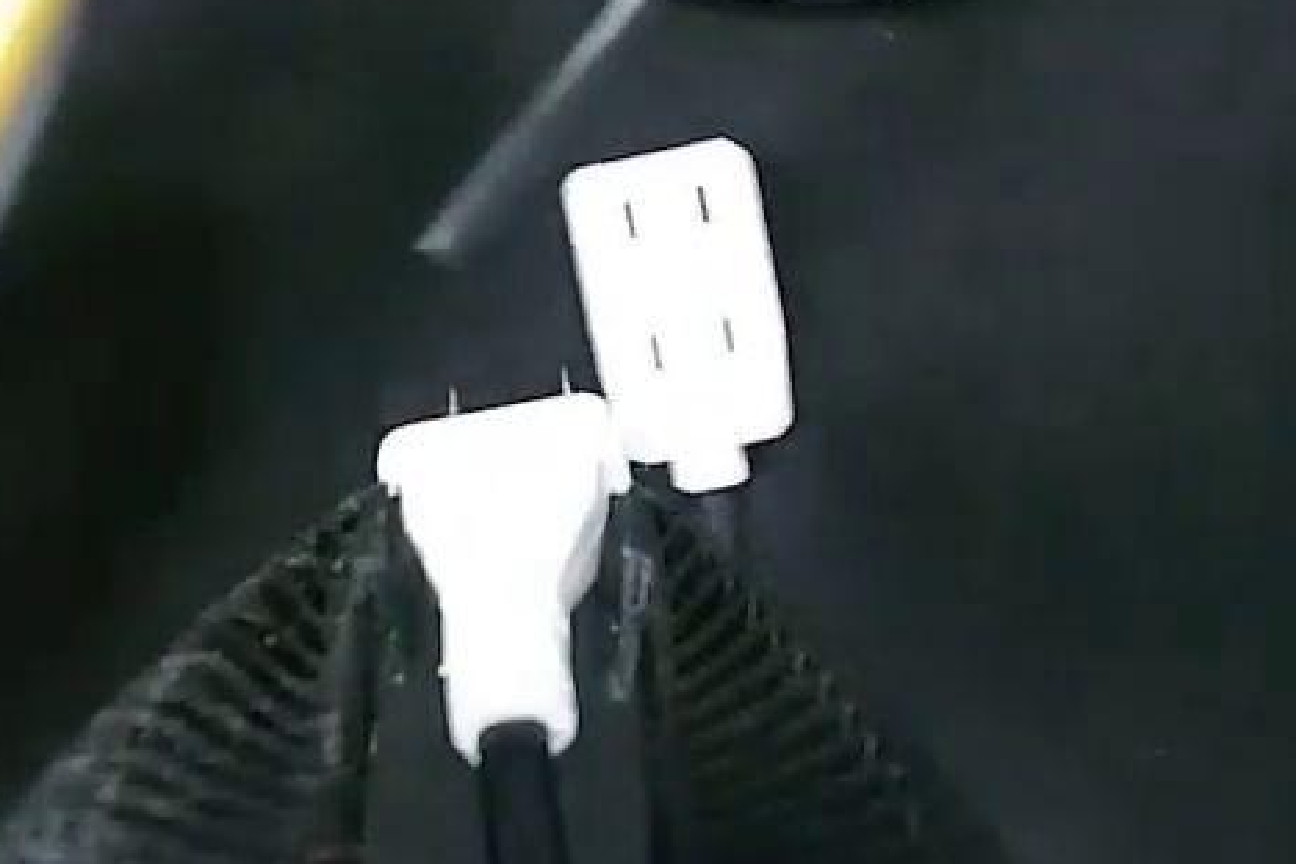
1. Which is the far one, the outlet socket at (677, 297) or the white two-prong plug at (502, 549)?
outlet socket
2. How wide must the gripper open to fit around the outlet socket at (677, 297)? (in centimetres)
3.2
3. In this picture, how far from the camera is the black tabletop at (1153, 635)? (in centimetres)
23.4
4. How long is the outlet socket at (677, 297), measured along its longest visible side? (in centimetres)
5.7
